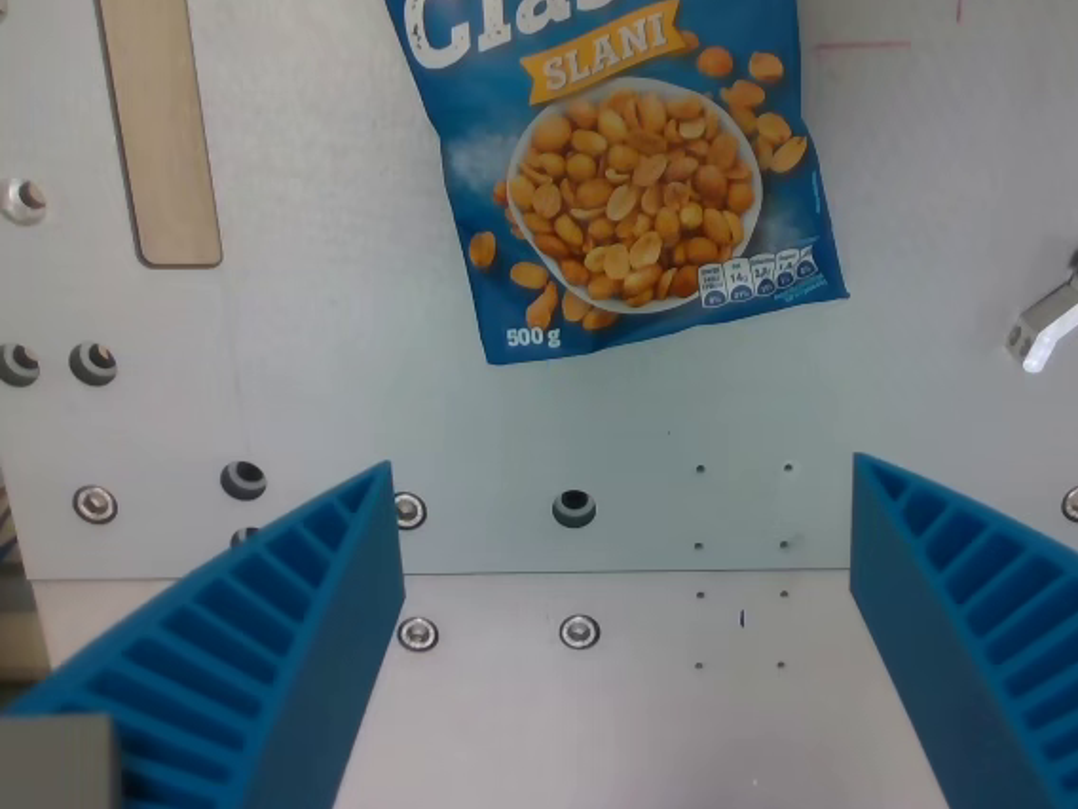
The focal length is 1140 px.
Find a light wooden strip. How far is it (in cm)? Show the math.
Pixel: (156, 97)
Opposite edges: (111, 106), (198, 94)
Size in the image = √((198 - 111)² + (106 - 94)²) = 88 px
Real size ≈ 3.2 cm
Distance = focal length · real size / size in the image = 1140 · 3.2 / 88 = 41.5 cm
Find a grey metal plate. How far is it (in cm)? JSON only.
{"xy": [627, 487], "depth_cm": 48.0}
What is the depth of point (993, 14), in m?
0.403
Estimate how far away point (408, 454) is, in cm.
47.3
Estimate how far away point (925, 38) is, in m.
0.407
